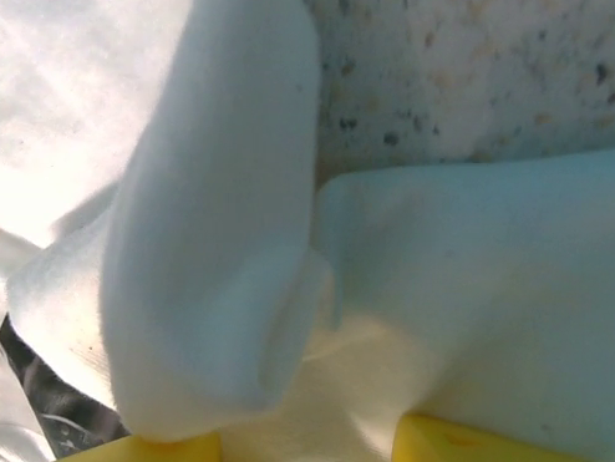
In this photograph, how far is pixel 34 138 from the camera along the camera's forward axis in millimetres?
116

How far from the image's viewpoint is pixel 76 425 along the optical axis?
13.0 cm

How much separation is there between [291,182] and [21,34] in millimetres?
75

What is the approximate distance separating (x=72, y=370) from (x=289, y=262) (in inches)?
2.03

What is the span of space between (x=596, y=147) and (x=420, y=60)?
0.028 m

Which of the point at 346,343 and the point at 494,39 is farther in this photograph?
the point at 346,343

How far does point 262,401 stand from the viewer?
0.259 feet

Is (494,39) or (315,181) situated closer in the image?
(494,39)

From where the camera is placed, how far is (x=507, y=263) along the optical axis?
0.075 m

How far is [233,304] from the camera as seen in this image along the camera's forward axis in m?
0.081

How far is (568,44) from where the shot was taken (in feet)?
0.214

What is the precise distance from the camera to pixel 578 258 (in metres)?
0.072

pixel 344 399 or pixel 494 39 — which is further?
pixel 344 399

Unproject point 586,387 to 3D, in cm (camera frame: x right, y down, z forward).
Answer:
(4.4, 2.5, 7.6)

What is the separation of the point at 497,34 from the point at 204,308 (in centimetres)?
6.0

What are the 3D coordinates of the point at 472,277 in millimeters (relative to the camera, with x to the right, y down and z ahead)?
(26, 7, 76)

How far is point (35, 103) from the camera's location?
114 millimetres

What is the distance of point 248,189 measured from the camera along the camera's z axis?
84 millimetres

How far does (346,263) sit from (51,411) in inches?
3.93

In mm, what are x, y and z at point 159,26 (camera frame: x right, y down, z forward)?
(-28, -38, 93)

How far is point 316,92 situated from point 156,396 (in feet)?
0.190
